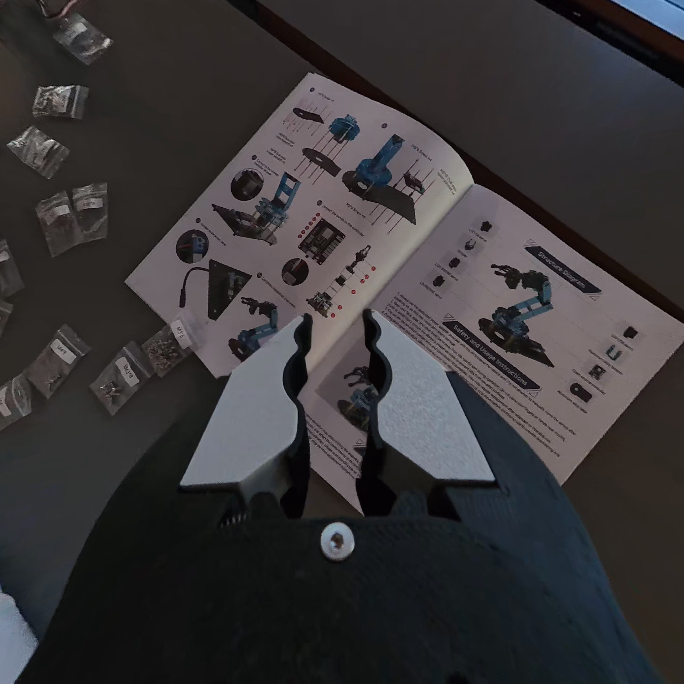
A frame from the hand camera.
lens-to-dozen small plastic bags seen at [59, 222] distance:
30.6 cm.
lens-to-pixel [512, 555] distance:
5.1 cm.
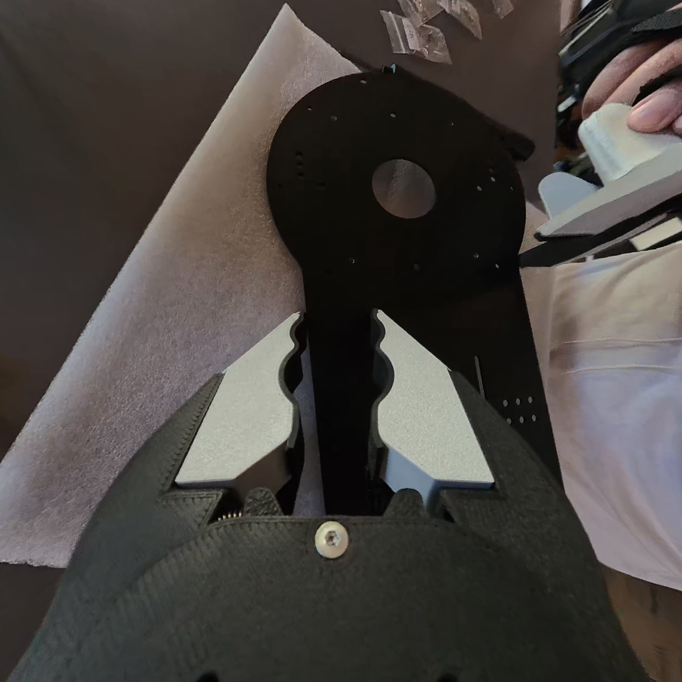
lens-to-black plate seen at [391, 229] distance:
17.5 cm.
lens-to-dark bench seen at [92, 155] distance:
12.9 cm.
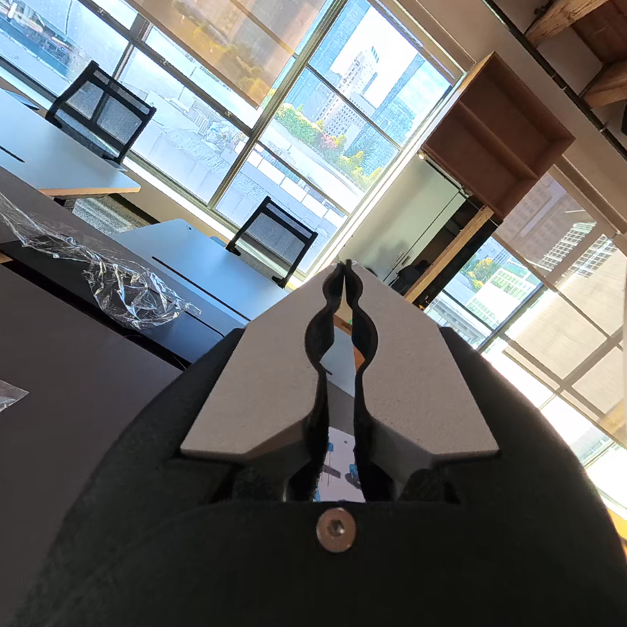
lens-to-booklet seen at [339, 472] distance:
41.7 cm.
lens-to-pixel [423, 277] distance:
283.4 cm.
